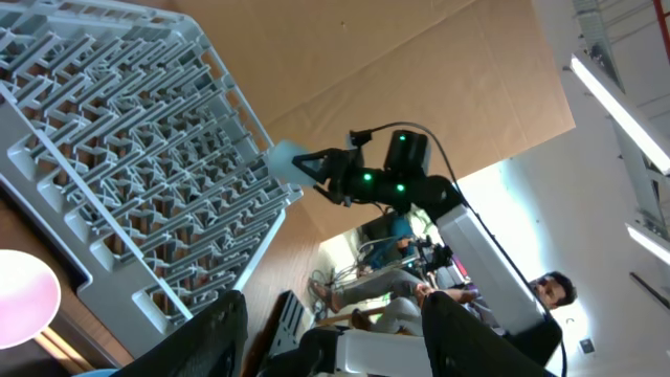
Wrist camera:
From the viewpoint of this photo, the surface at (121, 100) is 1.8 ft away.
The 3D distance between the surface at (632, 258) and the large plain brown board at pixel (419, 73) comes to 13.6 ft.
The surface at (596, 72) and the surface at (183, 290) sit about 11.8 ft from each other.
